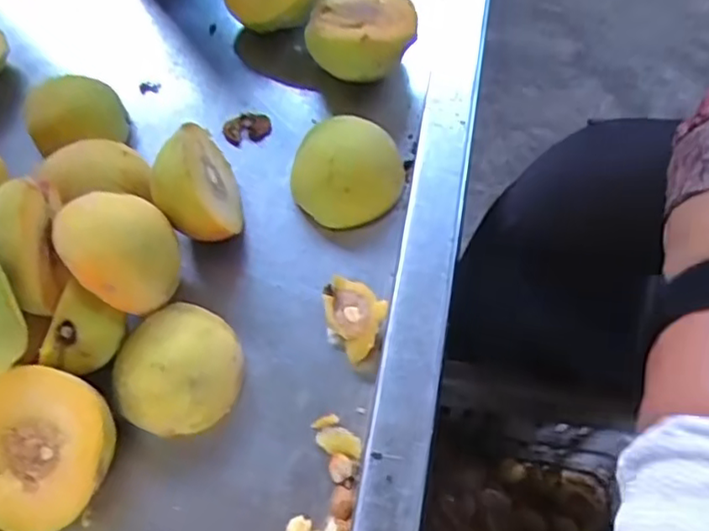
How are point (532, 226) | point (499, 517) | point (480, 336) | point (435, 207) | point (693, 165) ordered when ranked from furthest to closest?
point (499, 517) > point (480, 336) > point (532, 226) > point (435, 207) > point (693, 165)

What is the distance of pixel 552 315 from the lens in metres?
0.422

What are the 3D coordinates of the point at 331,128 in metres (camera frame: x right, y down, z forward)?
(-0.012, -0.073, 0.349)

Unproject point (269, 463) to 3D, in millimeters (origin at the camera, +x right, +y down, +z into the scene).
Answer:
(-41, 96, 319)

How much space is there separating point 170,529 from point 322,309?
12.9cm

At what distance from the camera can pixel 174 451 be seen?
323mm

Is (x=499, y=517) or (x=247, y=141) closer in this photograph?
(x=247, y=141)

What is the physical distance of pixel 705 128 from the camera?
0.239 metres

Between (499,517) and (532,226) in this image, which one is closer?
(532,226)

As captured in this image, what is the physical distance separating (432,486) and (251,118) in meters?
0.374

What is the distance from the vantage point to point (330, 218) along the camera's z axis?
1.209 ft

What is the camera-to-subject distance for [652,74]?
3.103 feet

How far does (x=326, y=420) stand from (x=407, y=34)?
0.224m

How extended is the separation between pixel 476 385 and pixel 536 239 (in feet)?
0.436

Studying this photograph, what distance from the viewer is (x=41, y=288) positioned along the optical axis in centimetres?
30.3

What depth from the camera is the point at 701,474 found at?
160 mm

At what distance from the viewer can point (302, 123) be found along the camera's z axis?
0.406 metres

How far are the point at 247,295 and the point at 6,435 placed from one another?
0.131 meters

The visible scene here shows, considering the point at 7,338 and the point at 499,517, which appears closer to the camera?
the point at 7,338

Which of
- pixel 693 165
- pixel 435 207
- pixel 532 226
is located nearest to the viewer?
pixel 693 165

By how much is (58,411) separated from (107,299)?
0.053 m

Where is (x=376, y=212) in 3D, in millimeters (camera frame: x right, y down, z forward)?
(12, -30, 366)

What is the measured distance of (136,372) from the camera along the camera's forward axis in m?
0.306
